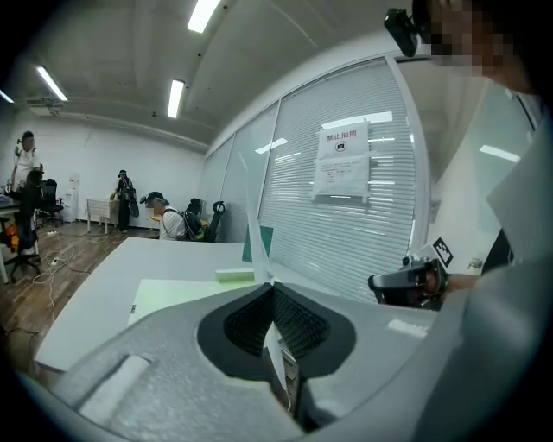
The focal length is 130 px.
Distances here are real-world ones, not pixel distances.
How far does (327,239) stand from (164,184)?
15.117 feet

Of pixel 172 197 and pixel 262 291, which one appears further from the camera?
pixel 172 197

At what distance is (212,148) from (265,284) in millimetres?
4043

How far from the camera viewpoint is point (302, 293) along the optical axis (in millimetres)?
86

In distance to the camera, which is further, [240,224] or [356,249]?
[240,224]

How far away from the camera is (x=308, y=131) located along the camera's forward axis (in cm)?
89.0

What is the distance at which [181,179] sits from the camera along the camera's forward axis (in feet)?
11.564

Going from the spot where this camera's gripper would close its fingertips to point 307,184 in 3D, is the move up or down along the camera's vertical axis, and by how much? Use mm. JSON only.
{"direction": "up", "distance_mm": 294}

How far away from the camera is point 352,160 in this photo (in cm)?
63.2

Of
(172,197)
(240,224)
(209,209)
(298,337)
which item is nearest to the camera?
(298,337)

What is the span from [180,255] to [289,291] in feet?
2.821

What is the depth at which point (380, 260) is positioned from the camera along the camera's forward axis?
1.648 ft

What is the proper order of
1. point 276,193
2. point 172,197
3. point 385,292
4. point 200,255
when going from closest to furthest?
point 385,292 < point 200,255 < point 276,193 < point 172,197

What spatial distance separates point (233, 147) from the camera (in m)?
1.990

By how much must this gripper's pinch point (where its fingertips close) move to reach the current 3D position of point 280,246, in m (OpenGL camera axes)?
(0.031, -0.152, -0.863)

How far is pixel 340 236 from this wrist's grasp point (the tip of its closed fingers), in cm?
65.7

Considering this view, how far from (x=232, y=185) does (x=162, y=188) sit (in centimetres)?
317.6

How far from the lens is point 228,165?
2.032 metres

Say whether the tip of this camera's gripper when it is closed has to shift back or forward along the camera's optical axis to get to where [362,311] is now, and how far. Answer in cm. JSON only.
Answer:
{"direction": "back", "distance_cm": 5.3}

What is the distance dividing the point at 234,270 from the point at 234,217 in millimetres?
1148

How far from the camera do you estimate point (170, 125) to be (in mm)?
2677

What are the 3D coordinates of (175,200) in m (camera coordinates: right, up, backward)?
(-3.090, 0.584, -3.468)

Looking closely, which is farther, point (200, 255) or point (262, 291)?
point (200, 255)

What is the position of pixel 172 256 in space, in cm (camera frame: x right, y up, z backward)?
(-59.9, -21.9, -63.1)

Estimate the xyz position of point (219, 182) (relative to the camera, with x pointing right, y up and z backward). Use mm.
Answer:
(-1056, 695, -2294)

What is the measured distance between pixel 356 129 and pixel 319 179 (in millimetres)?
386

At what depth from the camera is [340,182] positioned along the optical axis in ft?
2.215
